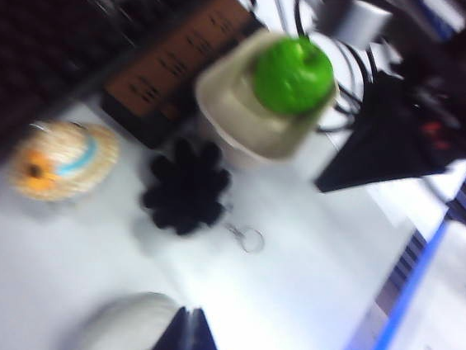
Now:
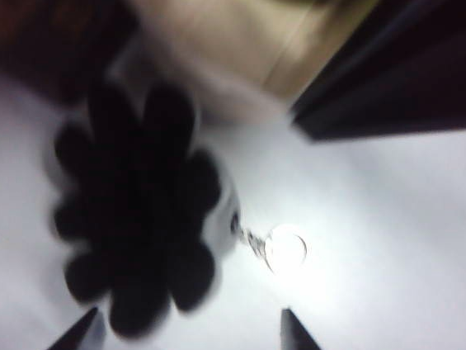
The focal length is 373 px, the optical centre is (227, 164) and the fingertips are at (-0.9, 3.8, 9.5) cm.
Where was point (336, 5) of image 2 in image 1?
[292, 121]
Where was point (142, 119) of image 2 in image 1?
[199, 156]
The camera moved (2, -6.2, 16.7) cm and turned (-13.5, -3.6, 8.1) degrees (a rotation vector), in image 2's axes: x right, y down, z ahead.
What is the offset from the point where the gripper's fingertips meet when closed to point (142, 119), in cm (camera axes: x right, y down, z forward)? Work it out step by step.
In image 1: (199, 156)
Lens distortion: small
With the camera's turn undone = (199, 156) rotated by (13.5, 3.6, -8.1) degrees = (215, 69)
Shift in x = 215 - 142 = 73 px
Pixels from centre = 215 - 227 = -12 px
Depth = (focal length * move right - pixels from centre * move ahead) / shift = (373 * 2 - (-12) * 16.7) / 73 = (746 - (-200.4)) / 73 = 946.4 / 73 = 13.0 cm
Right of the camera = (x - centre x) * depth / focal length = (142 - 227) * 13.0 / 373 = -3.0 cm
Down from the camera = (y - centre y) * depth / focal length = (119 - 164) * 13.0 / 373 = -1.6 cm
Offset = (right, down, depth) - fingertips = (-3.0, -1.6, 13.0) - (-0.9, 3.8, 9.5) = (-2.1, -5.4, 3.5) cm
Between the fingers? no
